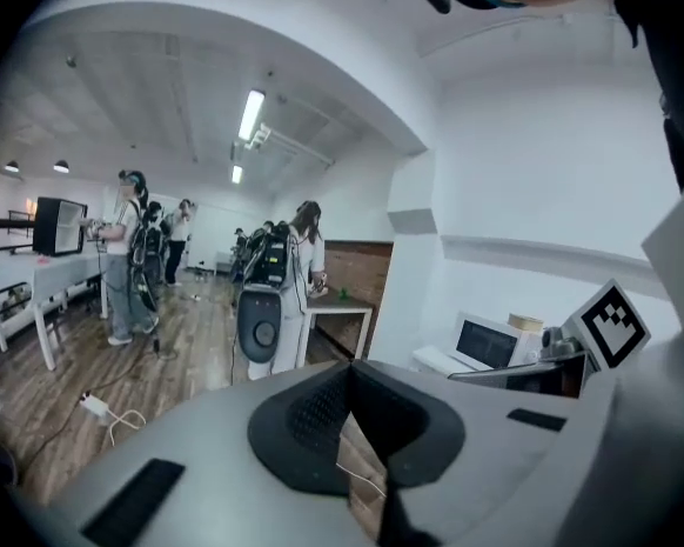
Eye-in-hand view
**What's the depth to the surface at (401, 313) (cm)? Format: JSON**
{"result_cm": 137}

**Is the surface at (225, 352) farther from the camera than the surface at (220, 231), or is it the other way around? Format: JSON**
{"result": "surface at (220, 231)"}

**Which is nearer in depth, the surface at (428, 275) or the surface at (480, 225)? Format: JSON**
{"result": "surface at (480, 225)"}

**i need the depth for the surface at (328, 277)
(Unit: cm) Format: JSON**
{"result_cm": 272}

